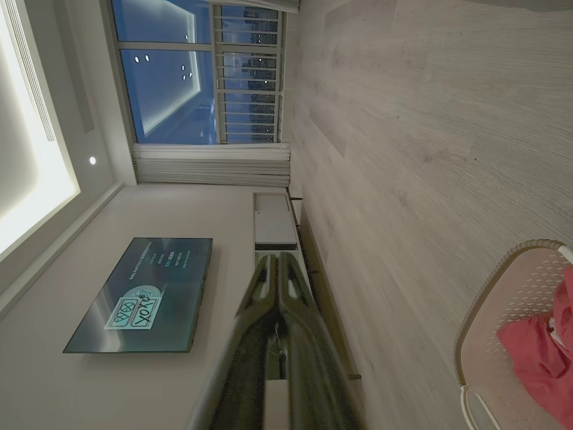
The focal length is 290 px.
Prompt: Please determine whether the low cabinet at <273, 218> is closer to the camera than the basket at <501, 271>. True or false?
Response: false

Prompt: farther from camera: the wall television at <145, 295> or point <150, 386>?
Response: the wall television at <145, 295>

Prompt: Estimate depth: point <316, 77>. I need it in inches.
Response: 96.1 in

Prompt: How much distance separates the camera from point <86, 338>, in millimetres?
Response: 1781 mm

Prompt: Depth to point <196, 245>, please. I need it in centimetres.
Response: 266.3 cm

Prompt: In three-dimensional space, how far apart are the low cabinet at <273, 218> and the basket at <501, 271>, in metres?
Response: 2.136 m

